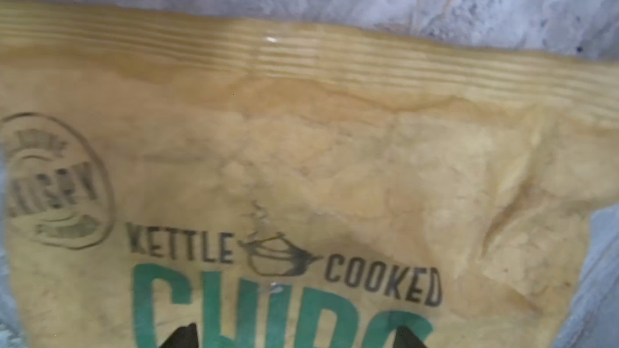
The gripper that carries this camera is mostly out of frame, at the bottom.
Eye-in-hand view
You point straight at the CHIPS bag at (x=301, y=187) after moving 0.1 centimetres to the right and 4.2 centimetres up.
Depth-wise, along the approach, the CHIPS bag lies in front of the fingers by 2.0 centimetres.
